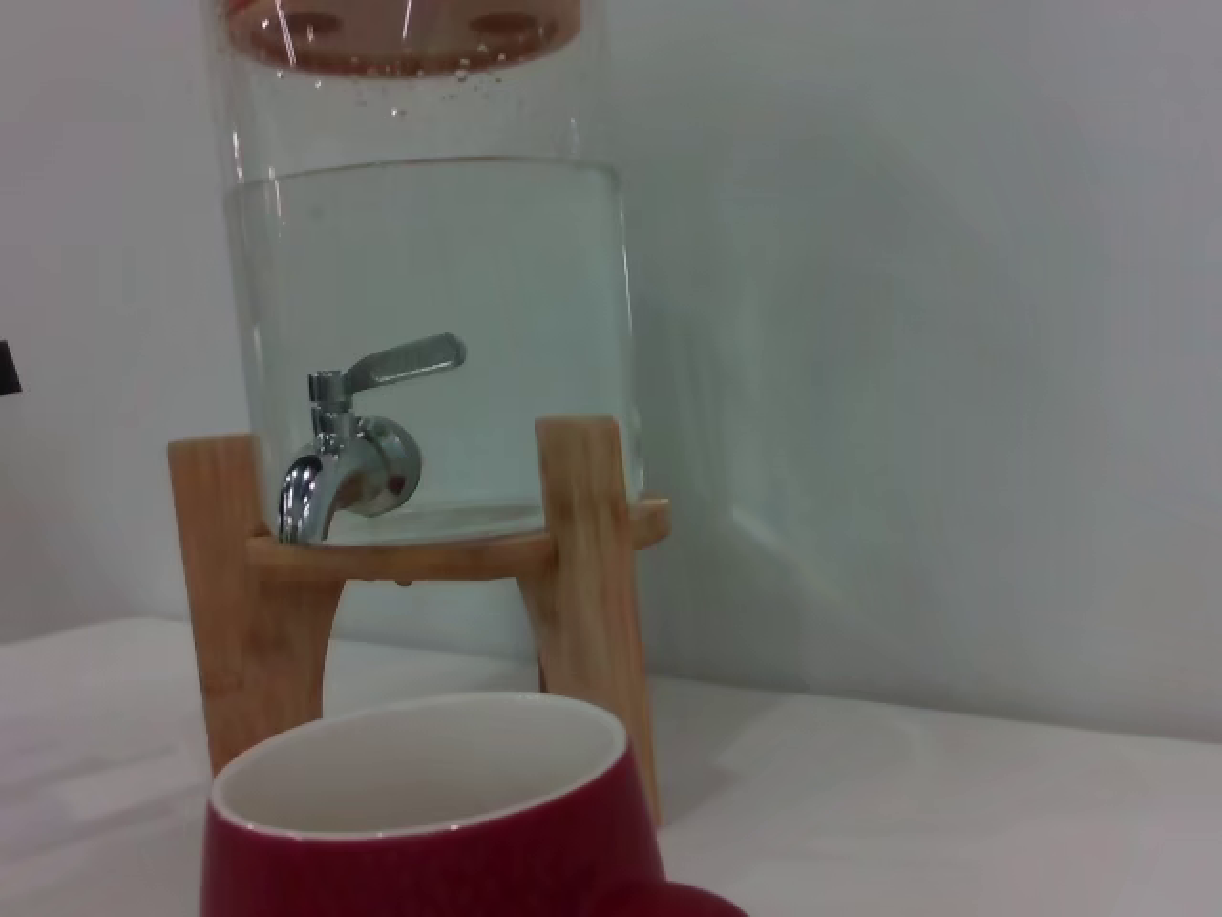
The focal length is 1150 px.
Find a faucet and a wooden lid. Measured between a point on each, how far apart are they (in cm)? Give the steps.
Faucet: pixel (363, 463), depth ≈ 37.8 cm
Wooden lid: pixel (319, 37), depth ≈ 39.3 cm
Offset across the image ≈ 14.5 cm
Depth offset = 39.3 - 37.8 = 1.5 cm
Distance = √(offset across the image² + depth offset²) = √(14.5² + 1.5²) = 14.6 cm
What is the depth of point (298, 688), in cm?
46.6
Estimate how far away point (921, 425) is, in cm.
48.9
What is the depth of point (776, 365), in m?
0.53
